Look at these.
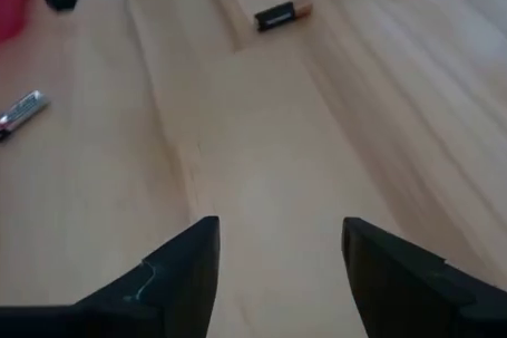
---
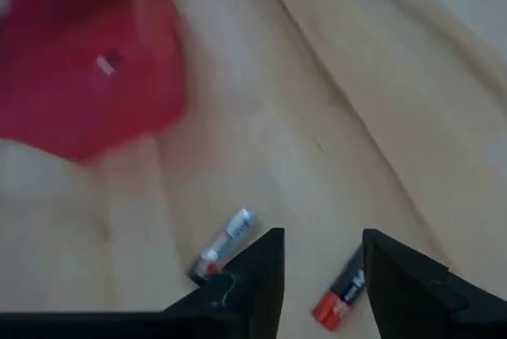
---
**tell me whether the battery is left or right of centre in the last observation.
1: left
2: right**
2

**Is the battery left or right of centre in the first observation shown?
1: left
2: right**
1

